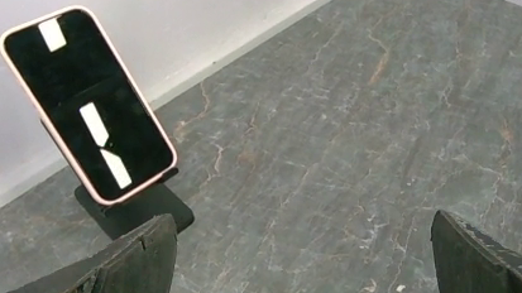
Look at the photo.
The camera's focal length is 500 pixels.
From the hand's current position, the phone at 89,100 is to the left.
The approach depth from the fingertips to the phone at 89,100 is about 0.21 metres.
